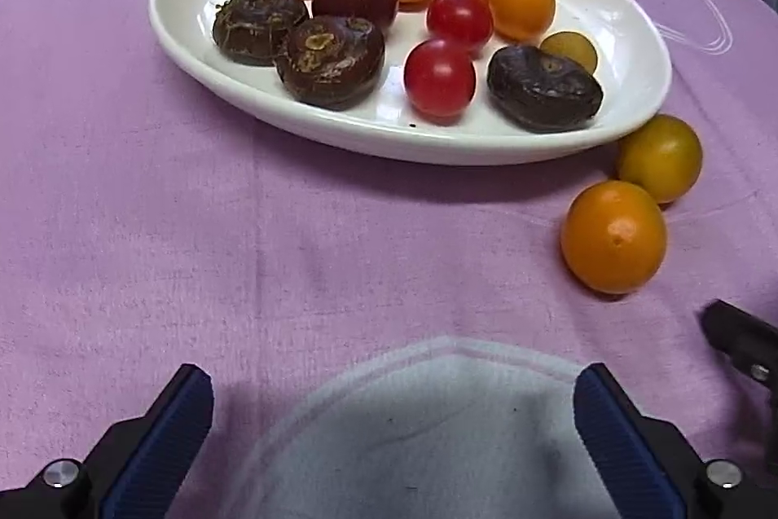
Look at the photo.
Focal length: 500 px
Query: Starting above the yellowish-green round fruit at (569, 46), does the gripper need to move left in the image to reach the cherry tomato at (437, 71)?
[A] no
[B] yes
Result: [B]
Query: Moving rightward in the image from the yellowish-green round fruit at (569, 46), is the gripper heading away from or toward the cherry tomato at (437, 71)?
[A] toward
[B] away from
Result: [B]
